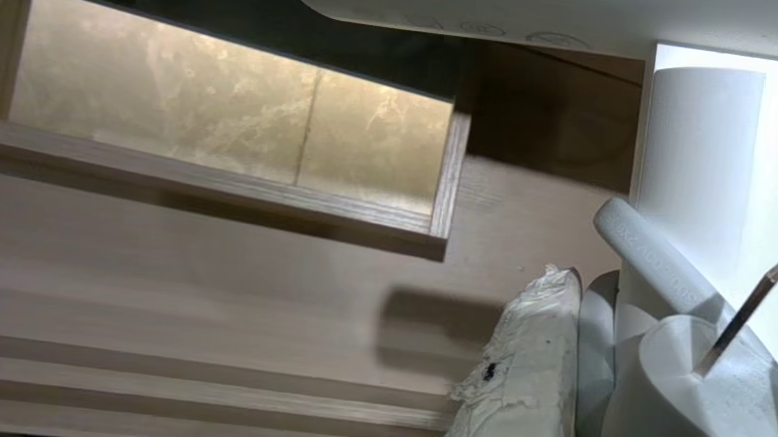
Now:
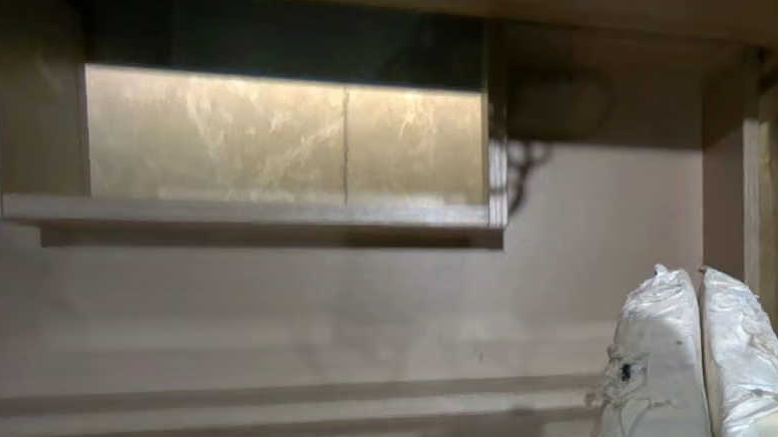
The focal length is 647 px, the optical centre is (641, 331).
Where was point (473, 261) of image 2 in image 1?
[410, 268]
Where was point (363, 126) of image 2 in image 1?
[330, 110]
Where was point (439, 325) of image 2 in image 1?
[363, 325]
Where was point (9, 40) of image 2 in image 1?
out of view
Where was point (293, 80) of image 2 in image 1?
[264, 51]
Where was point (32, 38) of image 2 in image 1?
out of view
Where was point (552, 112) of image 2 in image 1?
[523, 137]
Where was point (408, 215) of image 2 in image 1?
[349, 208]
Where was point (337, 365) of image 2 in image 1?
[244, 347]
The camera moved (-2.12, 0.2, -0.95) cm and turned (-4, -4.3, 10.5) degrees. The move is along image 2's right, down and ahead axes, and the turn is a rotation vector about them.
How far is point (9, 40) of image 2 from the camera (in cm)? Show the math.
In image 1: out of view, so can't triangulate
Estimated depth ~ 52.9 cm
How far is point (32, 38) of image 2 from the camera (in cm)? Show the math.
In image 1: out of view, so can't triangulate
Estimated depth ~ 55.6 cm
